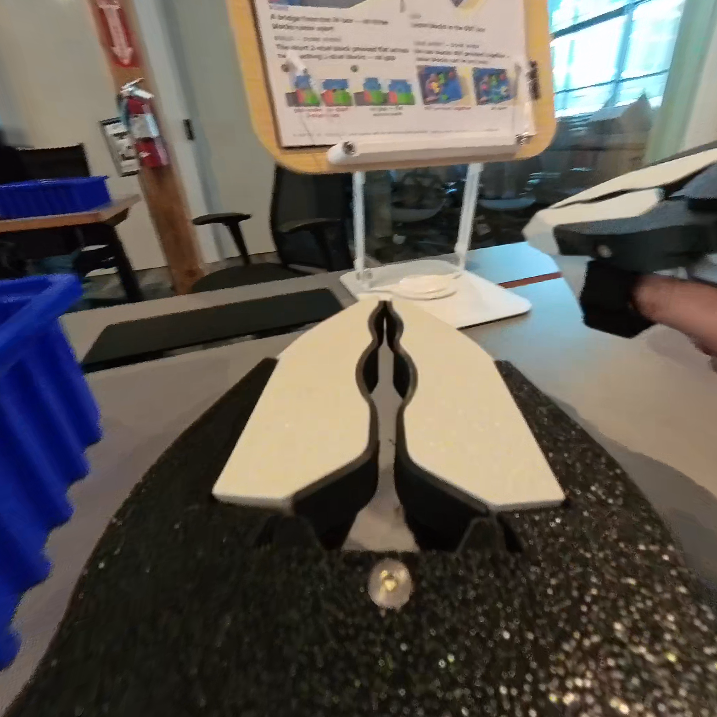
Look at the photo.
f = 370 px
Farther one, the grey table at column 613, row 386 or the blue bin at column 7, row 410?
the grey table

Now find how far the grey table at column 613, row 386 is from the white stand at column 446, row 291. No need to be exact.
0.2 meters

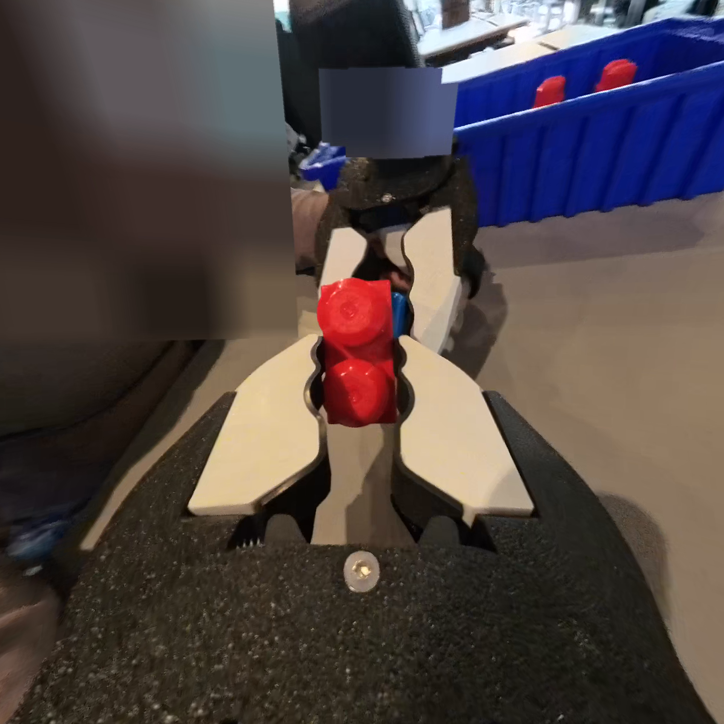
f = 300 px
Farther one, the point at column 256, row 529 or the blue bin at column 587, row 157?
the blue bin at column 587, row 157

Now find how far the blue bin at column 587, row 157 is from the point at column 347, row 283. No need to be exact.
0.3 meters

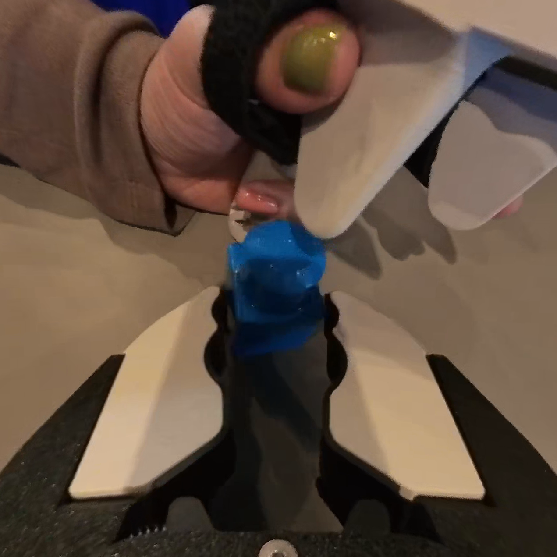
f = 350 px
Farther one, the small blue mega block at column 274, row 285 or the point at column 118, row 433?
the small blue mega block at column 274, row 285

